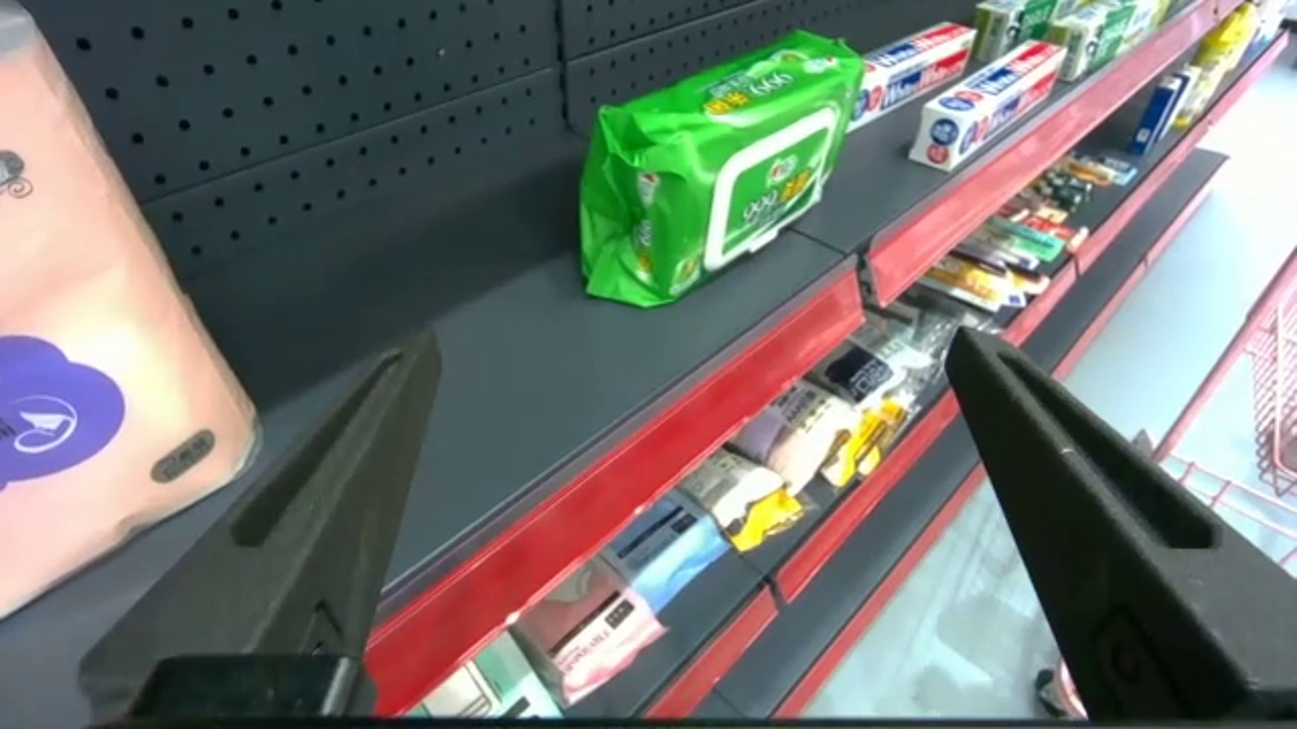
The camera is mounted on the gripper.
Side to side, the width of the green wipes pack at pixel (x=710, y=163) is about 4.3 inches.
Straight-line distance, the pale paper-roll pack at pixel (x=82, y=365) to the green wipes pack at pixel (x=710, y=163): 11.2 inches.
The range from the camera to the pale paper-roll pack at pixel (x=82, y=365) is 9.6 inches.
